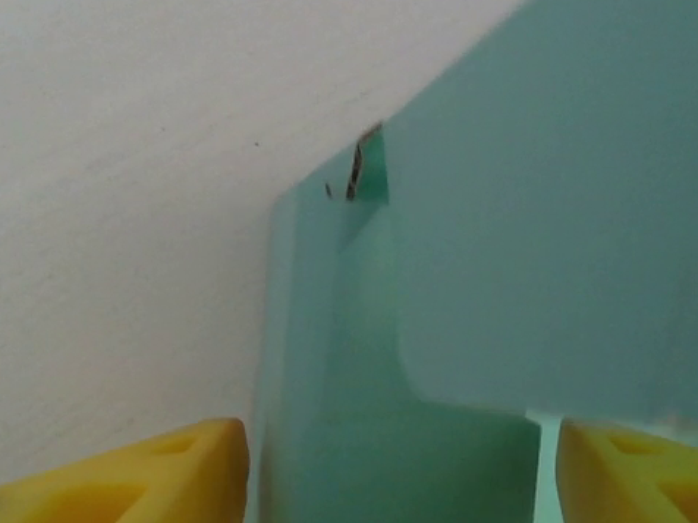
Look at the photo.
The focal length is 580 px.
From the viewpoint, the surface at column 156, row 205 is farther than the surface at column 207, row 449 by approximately 1.2 in.
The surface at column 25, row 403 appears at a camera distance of 4.1 in.
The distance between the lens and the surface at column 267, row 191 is 4.7 in.
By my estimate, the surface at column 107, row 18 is 4.2 in from the camera.
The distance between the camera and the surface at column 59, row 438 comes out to 4.2 in.
